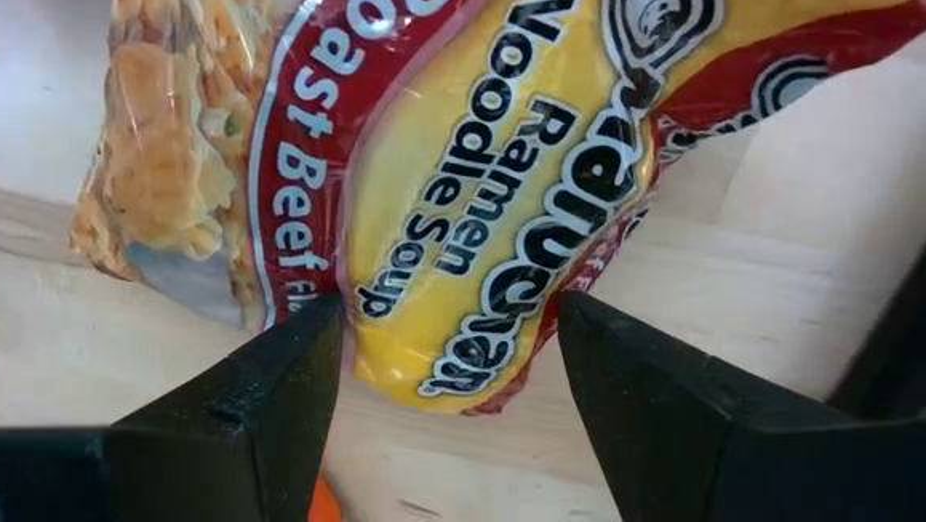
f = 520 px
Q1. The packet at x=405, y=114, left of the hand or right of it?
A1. I'm going with left.

